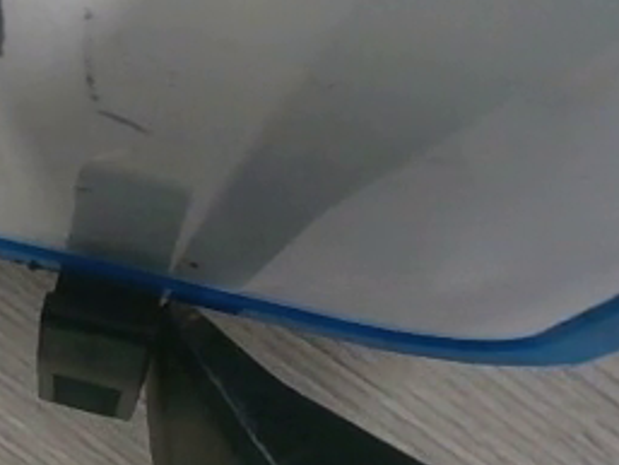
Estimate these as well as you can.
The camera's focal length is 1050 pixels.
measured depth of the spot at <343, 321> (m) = 0.136
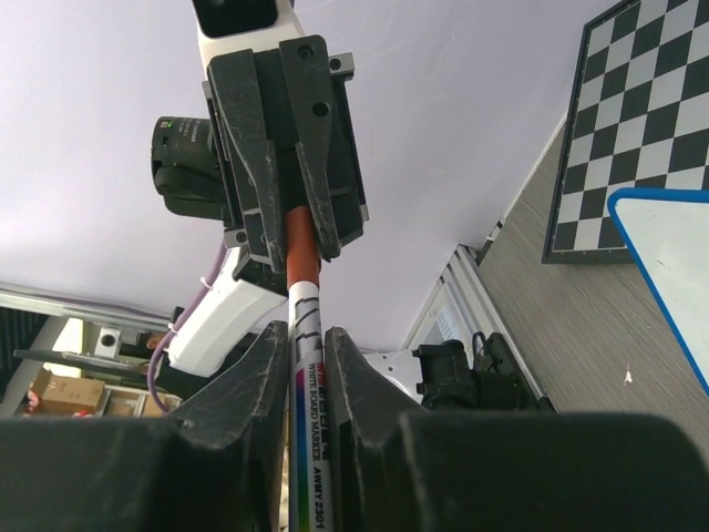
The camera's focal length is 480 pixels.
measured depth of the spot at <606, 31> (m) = 0.601
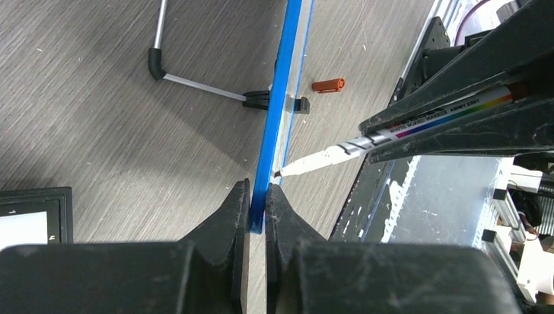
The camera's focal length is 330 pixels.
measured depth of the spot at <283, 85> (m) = 0.133
